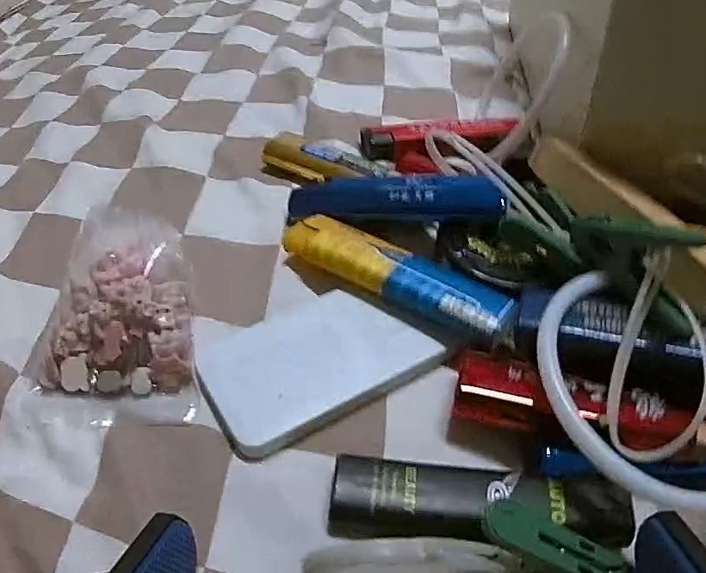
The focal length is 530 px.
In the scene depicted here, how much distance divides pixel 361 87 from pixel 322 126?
2.06 inches

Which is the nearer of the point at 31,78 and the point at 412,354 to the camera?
the point at 412,354

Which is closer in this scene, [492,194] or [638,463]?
[638,463]

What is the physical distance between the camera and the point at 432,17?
384 mm

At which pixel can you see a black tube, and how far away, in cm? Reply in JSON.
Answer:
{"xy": [408, 496], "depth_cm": 11.8}

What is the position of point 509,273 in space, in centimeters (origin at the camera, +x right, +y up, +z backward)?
(5.0, 0.5, -16.5)

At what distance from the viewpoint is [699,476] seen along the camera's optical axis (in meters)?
0.119

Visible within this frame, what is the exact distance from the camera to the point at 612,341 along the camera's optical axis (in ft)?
0.443

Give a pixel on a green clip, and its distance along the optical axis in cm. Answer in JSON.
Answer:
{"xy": [559, 548], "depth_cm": 9.6}

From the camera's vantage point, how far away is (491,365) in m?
0.139

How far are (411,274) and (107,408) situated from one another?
100mm

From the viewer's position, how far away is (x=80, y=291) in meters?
0.159

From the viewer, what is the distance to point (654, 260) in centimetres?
13.4

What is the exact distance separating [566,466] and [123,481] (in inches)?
4.71

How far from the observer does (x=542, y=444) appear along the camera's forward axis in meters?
0.133

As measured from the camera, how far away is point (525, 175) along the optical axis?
207mm

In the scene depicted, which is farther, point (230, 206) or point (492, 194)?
point (230, 206)

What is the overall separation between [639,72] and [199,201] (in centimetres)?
17.5

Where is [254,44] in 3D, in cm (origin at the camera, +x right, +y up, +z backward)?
(-7.1, 16.9, -33.7)
